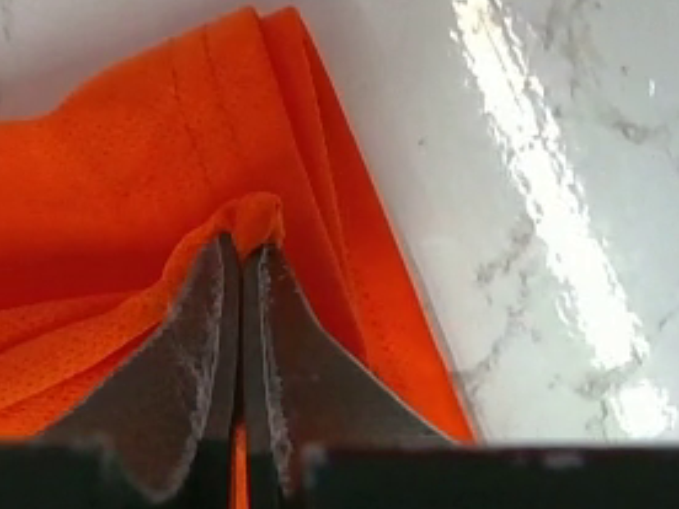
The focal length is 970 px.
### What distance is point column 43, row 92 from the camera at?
0.188 metres.

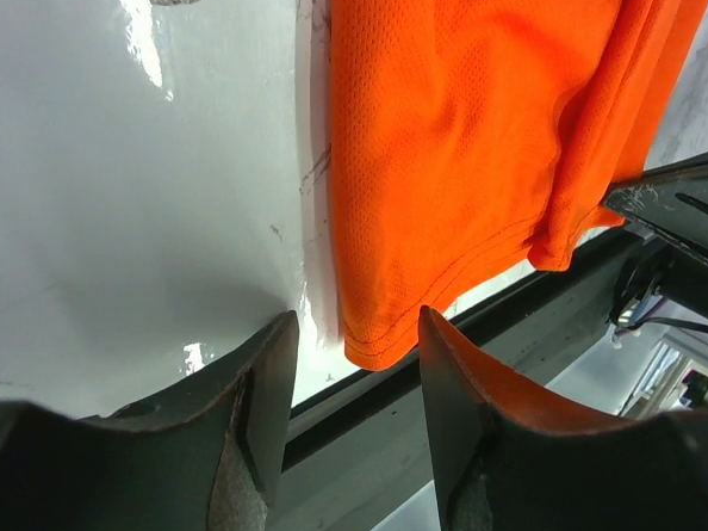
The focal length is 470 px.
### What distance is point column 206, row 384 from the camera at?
0.087 metres.

